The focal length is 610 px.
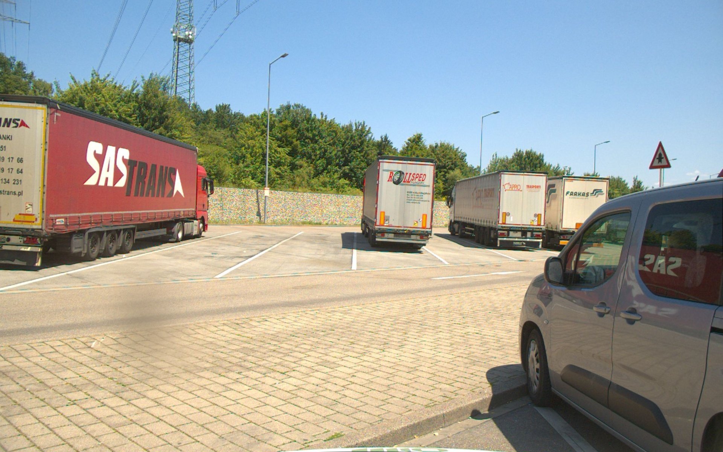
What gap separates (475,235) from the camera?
124 feet

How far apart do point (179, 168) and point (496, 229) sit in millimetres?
17040

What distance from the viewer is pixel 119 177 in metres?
19.1

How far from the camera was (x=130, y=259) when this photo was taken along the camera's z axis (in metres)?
18.8

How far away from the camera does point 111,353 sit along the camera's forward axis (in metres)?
6.09

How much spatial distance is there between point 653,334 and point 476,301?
735 cm

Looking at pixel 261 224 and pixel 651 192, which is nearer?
pixel 651 192

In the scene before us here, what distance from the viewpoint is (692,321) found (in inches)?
122

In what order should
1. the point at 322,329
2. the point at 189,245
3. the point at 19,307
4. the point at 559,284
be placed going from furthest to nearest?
the point at 189,245
the point at 19,307
the point at 322,329
the point at 559,284

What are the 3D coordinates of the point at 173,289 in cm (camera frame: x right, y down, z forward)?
(-404, 133, 1268)

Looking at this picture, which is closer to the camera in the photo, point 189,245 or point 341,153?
point 189,245

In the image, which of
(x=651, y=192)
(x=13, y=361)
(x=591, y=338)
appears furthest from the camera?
(x=13, y=361)

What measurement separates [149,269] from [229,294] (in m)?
5.45

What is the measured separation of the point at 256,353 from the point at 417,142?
65078mm

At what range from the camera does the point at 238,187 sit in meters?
49.0

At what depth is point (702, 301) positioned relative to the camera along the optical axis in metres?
3.00

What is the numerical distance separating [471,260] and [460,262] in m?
1.08

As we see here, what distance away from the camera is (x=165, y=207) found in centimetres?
2367

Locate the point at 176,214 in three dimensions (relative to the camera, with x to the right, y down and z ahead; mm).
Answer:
(-7870, -288, 24988)

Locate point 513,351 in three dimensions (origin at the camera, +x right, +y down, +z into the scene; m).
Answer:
(1.63, 1.38, 6.80)

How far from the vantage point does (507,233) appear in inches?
1274

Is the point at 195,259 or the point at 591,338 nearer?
the point at 591,338

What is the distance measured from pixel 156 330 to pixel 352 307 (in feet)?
10.4
